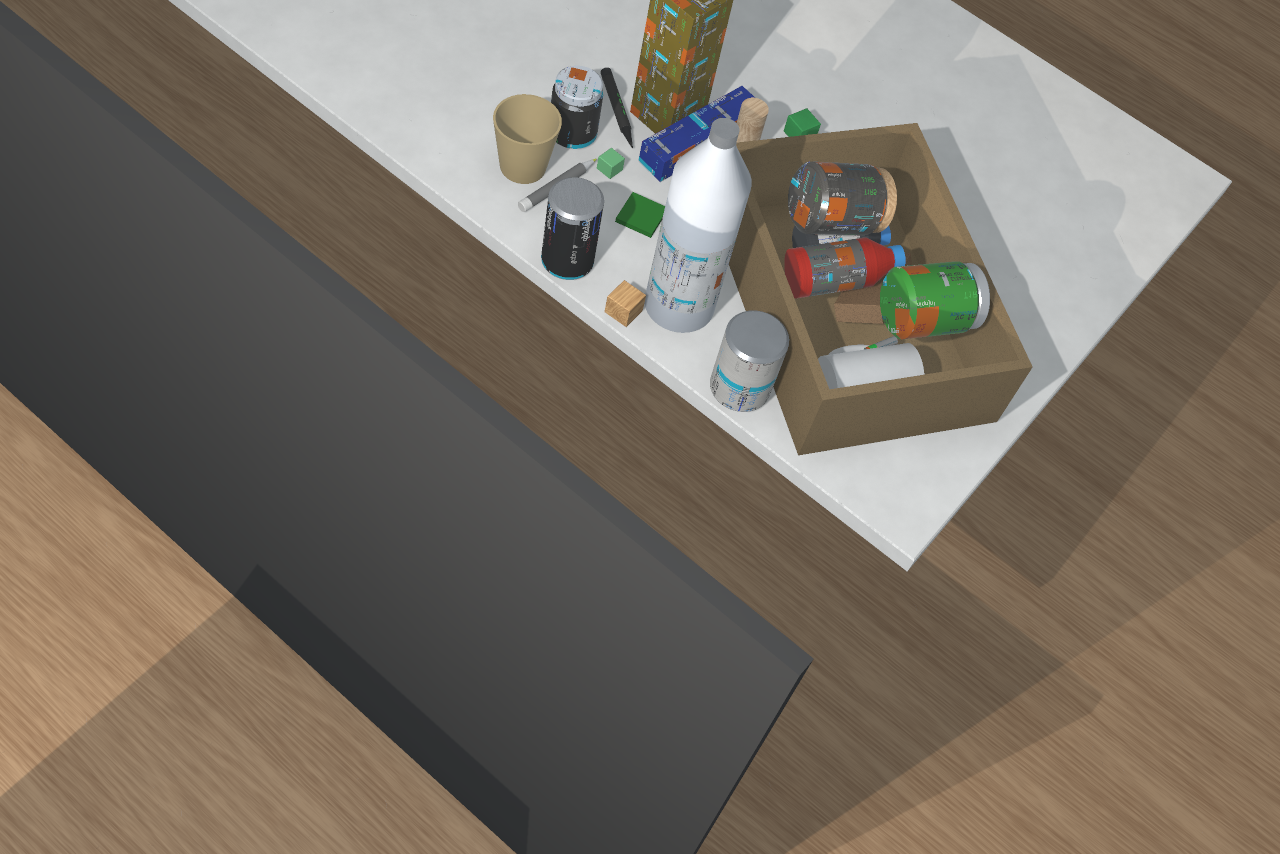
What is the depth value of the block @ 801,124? 1.93 meters.
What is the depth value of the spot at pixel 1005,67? 2.09 meters.
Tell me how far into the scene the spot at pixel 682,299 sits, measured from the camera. 1.71 meters.
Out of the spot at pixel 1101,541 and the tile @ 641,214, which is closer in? The tile @ 641,214.
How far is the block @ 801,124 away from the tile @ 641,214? 0.27 meters.
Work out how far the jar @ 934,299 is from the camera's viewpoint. 1.65 meters.
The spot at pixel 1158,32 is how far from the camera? 3.27 meters.
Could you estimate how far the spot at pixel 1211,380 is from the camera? 2.76 meters.
